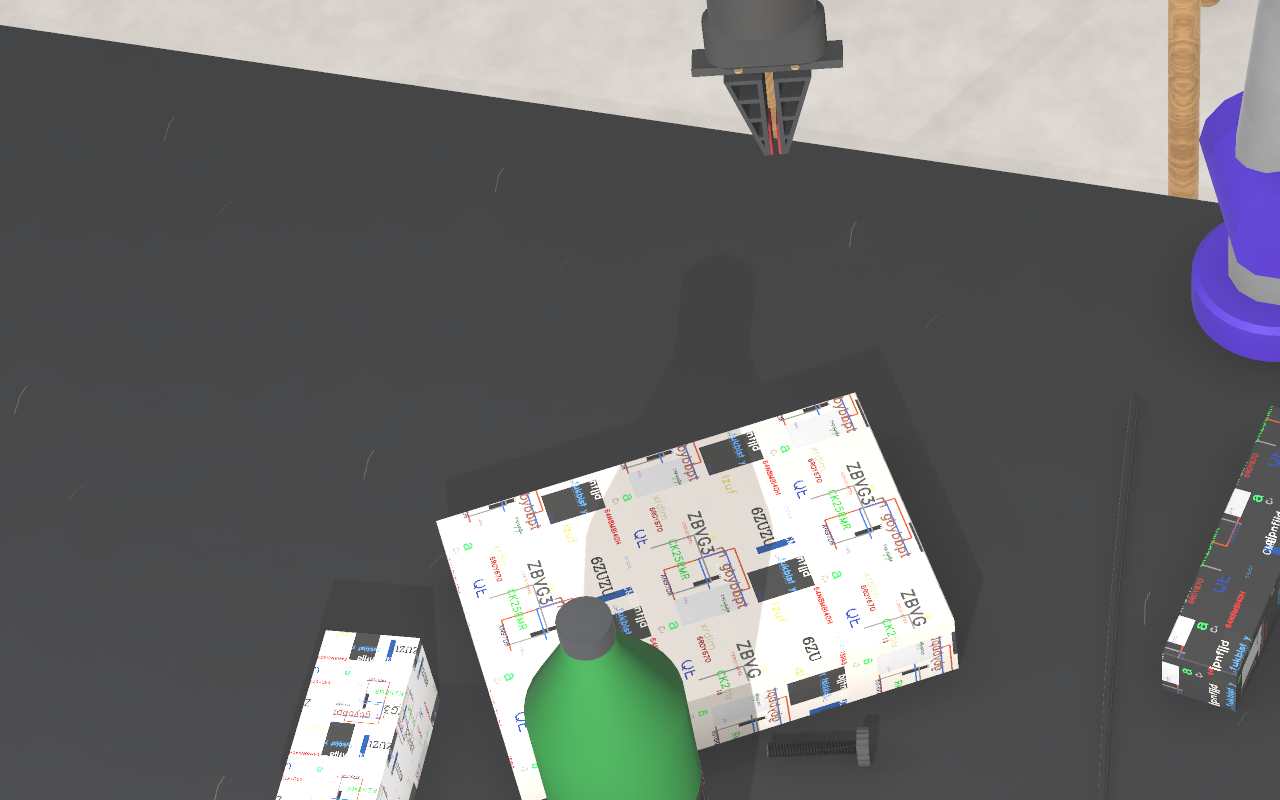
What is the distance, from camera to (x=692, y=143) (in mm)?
2279

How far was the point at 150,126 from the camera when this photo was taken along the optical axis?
2.362m

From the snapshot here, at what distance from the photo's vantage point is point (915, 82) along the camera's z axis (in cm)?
320.5

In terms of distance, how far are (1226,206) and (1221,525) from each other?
8.13 inches

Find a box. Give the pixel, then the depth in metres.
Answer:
[715, 575], 1.966 metres

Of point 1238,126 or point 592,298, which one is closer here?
point 1238,126

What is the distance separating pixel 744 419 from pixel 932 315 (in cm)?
15.1

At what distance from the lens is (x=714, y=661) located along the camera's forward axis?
1926 mm

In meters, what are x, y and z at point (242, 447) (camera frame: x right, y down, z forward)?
(-0.271, 0.032, 2.154)

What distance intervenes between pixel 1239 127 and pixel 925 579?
0.350m

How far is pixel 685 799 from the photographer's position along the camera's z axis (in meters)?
1.734

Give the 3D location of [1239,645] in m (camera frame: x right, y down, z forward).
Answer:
(0.361, 0.148, 1.903)

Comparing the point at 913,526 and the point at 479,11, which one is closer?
the point at 913,526

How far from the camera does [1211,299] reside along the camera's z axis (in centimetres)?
208.1

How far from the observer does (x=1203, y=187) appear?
10.061ft

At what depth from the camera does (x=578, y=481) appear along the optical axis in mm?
2027

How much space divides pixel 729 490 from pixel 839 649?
144 millimetres
